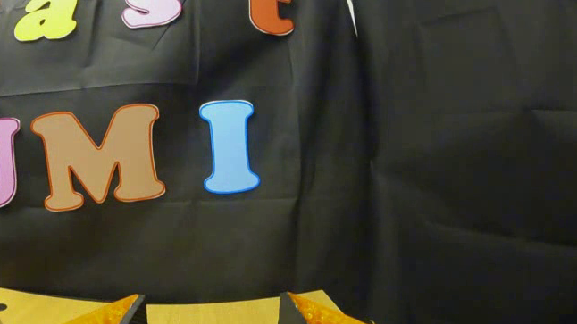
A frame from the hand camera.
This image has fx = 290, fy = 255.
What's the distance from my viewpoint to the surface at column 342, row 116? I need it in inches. 38.2 in
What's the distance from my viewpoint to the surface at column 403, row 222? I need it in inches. 35.3 in
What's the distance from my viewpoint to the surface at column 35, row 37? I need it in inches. 24.1 in
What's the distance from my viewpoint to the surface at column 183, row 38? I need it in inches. 31.3 in
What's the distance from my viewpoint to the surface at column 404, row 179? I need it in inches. 35.7 in
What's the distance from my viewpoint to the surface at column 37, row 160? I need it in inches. 24.2 in
